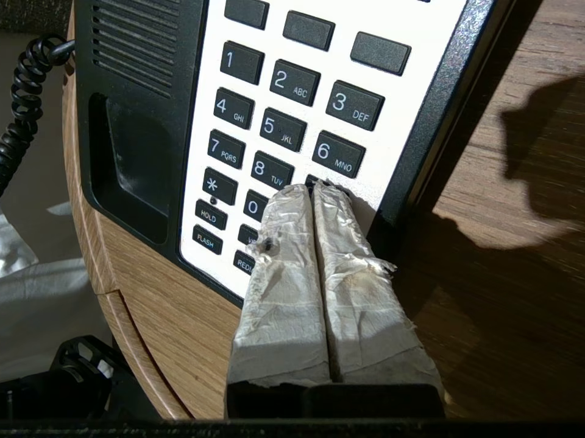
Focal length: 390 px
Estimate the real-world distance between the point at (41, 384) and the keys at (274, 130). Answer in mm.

I'd say 529 millimetres.

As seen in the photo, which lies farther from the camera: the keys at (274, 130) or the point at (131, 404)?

The point at (131, 404) sits farther back.

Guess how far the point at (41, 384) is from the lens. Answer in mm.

It's 478 millimetres away.

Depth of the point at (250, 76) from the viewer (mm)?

The depth is 123 millimetres.

